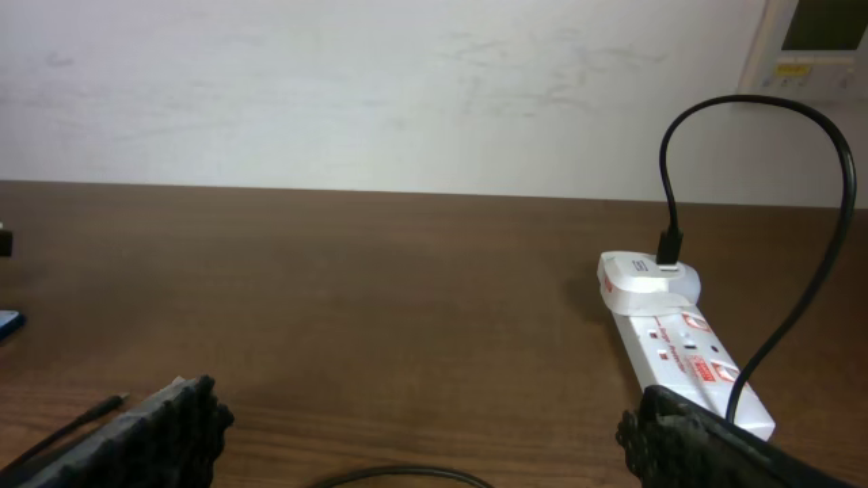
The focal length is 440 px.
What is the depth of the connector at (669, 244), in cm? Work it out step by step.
Actual span ≈ 3.3 cm
Edges: (665, 266), (673, 227)
Span in the image = √((673 − 665)² + (266 − 227)²) = 40 px
Distance = focal length × actual span ÷ span in the image = 440 × 3.3 ÷ 40 = 36.3 cm
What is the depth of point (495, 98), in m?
0.558
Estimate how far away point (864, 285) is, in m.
0.432
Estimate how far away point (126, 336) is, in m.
0.367
